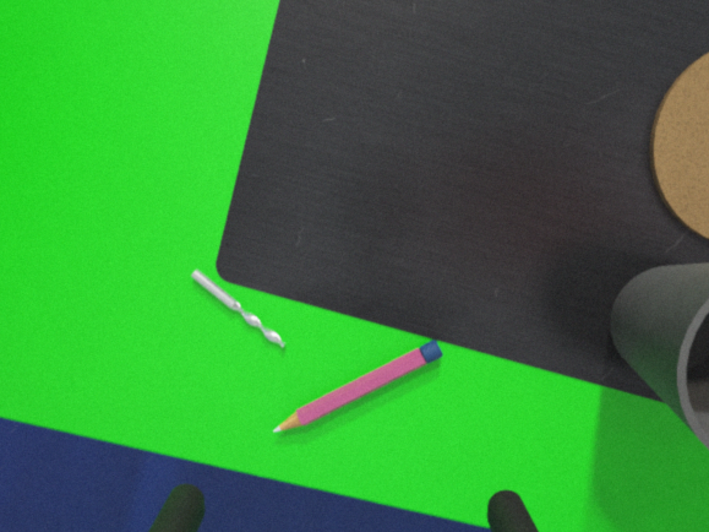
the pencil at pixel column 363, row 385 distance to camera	270 millimeters
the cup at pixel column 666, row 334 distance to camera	204 millimeters
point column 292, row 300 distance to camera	276 millimeters
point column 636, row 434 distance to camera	278 millimeters
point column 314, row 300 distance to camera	275 millimeters
